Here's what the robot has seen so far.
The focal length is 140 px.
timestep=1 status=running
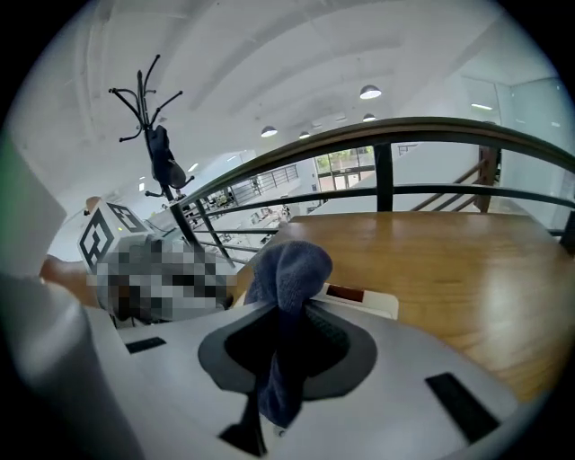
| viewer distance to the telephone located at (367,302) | 115 mm |
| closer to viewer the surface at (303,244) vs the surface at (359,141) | The surface at (303,244) |
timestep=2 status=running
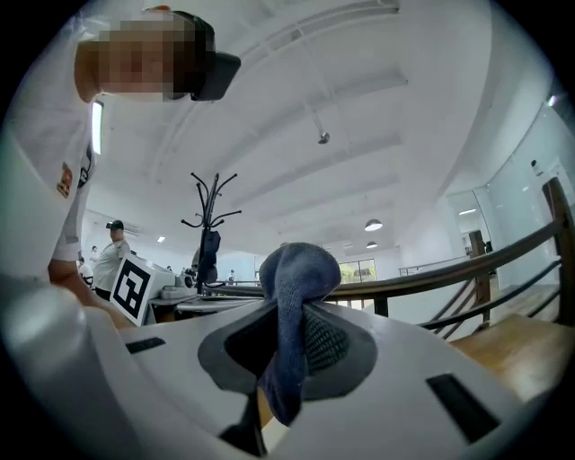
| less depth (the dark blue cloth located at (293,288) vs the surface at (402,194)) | The dark blue cloth located at (293,288) |
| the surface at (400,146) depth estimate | 2795 mm |
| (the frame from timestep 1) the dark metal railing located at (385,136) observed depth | 319 mm |
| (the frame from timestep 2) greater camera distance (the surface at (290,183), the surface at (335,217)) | The surface at (335,217) |
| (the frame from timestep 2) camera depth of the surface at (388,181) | 3953 mm |
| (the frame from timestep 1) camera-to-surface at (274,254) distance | 118 mm |
